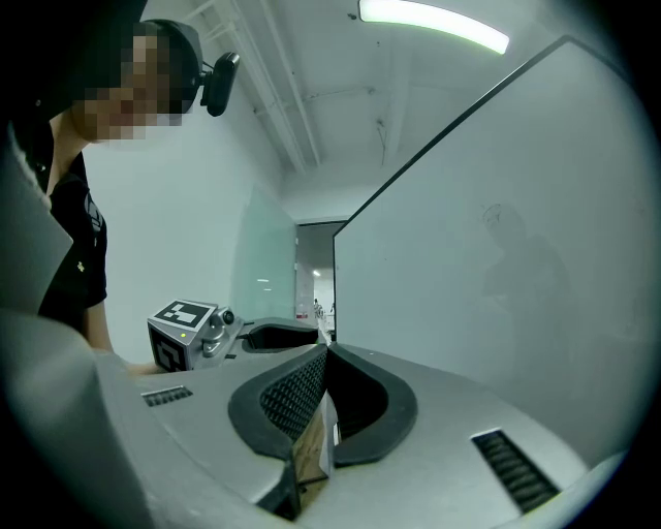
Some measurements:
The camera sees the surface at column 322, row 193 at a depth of 2.29 m.
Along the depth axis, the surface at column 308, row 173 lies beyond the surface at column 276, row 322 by 2.30 m.
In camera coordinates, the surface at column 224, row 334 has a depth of 0.15 m.
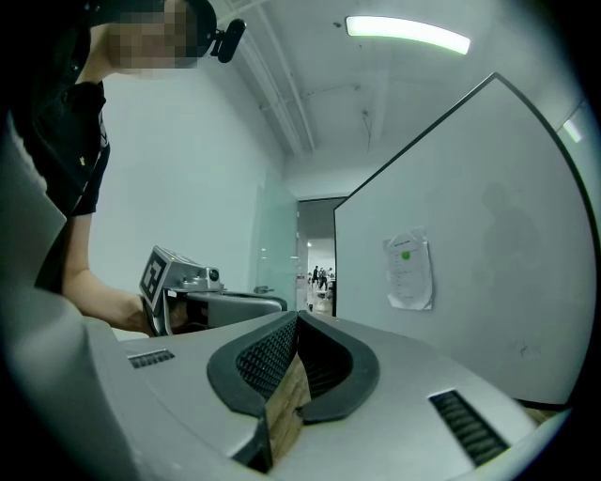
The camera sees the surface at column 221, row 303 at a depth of 0.11 m.
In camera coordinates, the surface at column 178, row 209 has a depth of 0.80 m.
